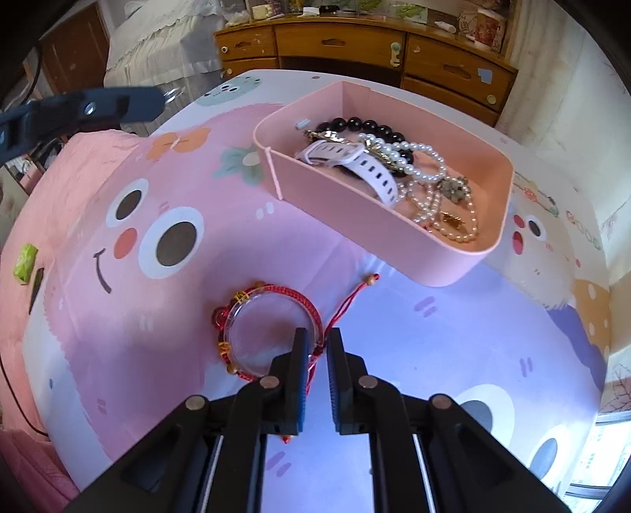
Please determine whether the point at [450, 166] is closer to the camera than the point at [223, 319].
no
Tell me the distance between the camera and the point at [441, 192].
16.9cm
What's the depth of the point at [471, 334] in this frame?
12.6cm
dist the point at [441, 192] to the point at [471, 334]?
11.2cm
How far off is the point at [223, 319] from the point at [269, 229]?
6.9cm
